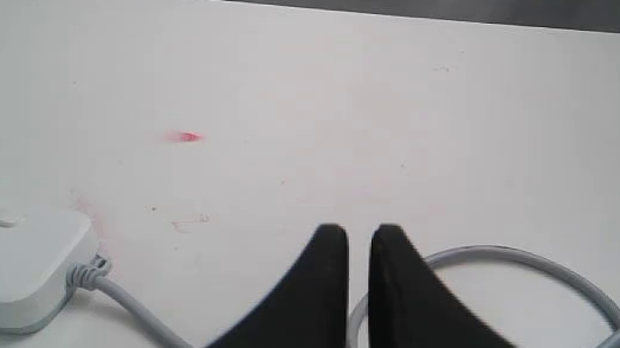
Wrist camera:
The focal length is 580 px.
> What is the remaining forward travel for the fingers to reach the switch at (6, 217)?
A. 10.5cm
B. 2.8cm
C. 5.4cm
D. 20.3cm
D. 20.3cm
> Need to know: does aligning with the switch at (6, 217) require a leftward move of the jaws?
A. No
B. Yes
B. Yes
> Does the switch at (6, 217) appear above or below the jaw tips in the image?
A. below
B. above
B. above
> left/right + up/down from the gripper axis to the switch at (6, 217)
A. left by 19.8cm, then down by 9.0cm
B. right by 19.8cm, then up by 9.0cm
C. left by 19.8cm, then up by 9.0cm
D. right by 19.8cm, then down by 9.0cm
A. left by 19.8cm, then down by 9.0cm
